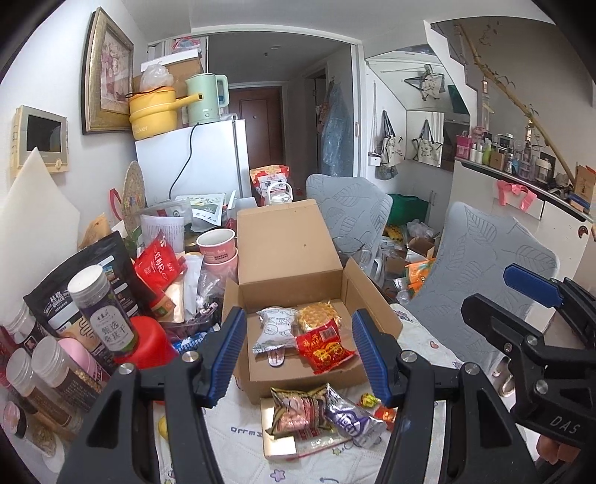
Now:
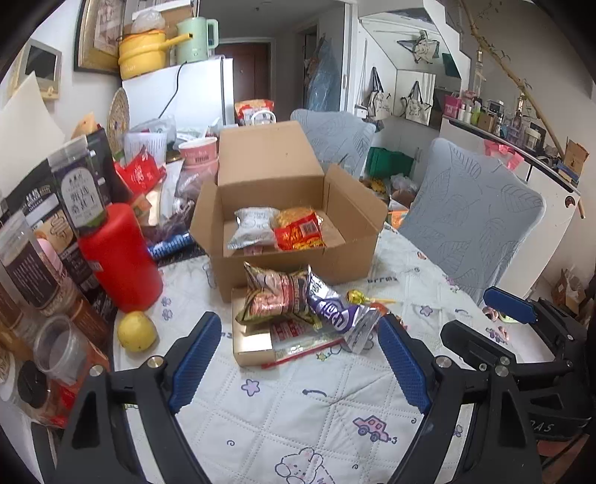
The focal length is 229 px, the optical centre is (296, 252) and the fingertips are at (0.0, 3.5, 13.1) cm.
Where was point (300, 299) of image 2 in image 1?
[320, 417]
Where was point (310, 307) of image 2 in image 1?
[328, 418]
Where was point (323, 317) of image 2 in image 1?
[339, 426]
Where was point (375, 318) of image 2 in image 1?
[382, 428]
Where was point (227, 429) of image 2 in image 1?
out of view
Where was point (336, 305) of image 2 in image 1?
[350, 417]
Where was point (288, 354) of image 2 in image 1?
[309, 450]
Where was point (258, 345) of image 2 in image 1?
[284, 448]
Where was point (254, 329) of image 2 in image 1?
[281, 436]
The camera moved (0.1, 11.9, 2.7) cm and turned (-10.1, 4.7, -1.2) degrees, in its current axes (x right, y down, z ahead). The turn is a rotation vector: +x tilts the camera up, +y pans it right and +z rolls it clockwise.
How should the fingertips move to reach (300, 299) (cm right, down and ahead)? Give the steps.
Match in image 1: (320, 417)
Lens distortion: too large to triangulate
Depth ~ 25.1 cm
Right of the camera ~ 0.4 cm
Down from the camera ~ 5.3 cm
Offset = (right, down, depth) - fingertips = (0.4, 5.3, 25.1) - (0.0, 3.5, 13.1) = (0.4, 1.8, 12.0) cm
Between the fingers? no
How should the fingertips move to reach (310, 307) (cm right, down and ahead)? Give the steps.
Match in image 1: (328, 418)
Lens distortion: too large to triangulate
Depth ~ 27.0 cm
Right of the camera ~ 1.7 cm
Down from the camera ~ 6.7 cm
Offset = (right, down, depth) - fingertips = (1.7, 6.7, 27.0) - (0.0, 3.5, 13.1) = (1.7, 3.2, 13.9) cm
Between the fingers? no
